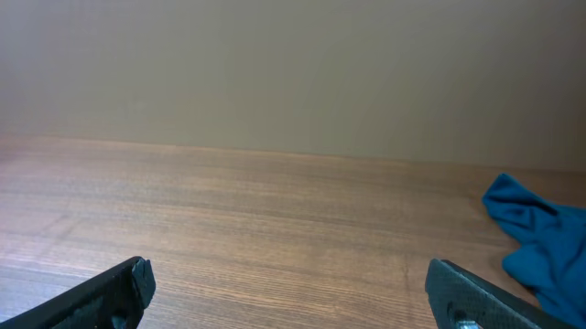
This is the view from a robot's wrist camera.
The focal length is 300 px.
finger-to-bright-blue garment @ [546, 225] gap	42.0 centimetres.
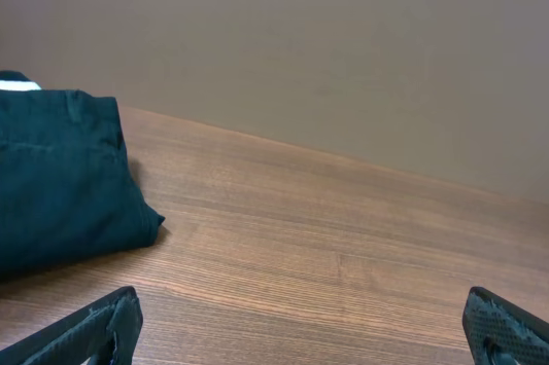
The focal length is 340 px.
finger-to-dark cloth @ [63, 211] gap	25.2 centimetres.
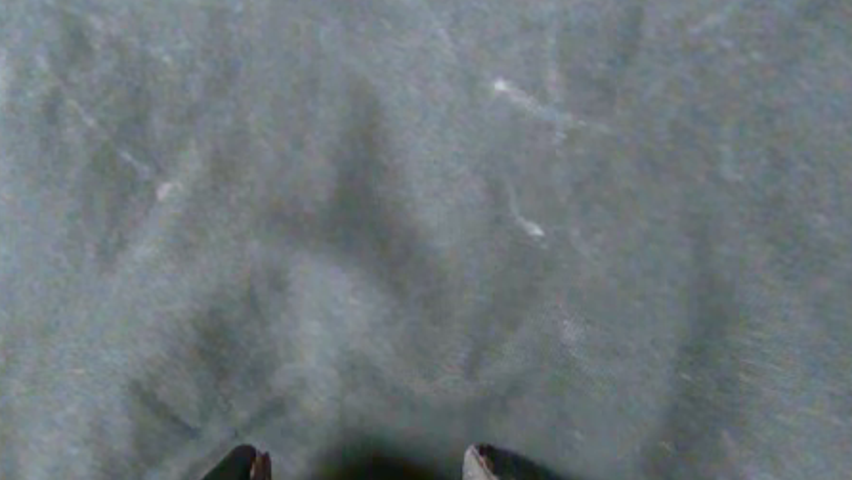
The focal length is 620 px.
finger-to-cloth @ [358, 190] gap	6.2 centimetres.
